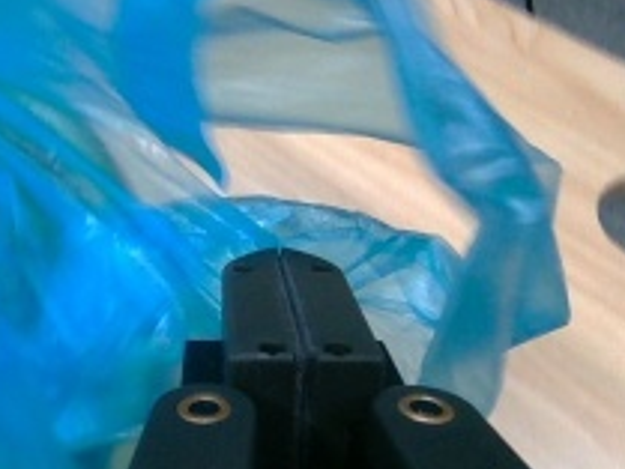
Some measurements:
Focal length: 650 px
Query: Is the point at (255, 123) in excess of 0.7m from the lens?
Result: No
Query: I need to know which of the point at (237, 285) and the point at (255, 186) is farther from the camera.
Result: point at (255, 186)
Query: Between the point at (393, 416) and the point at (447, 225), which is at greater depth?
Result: point at (447, 225)
